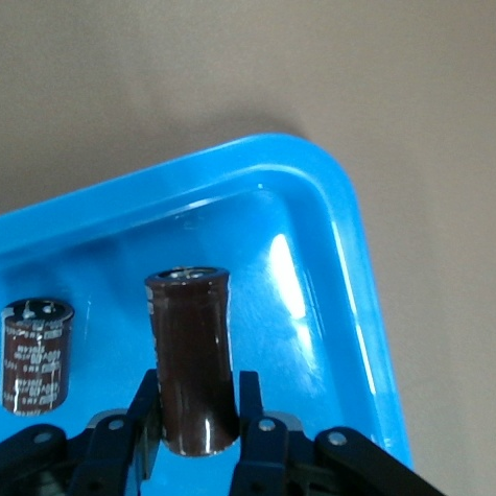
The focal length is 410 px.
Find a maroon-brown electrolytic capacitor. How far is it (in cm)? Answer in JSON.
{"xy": [187, 298], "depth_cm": 12.9}
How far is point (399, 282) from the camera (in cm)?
20.5
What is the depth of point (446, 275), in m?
0.205
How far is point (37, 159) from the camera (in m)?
0.179
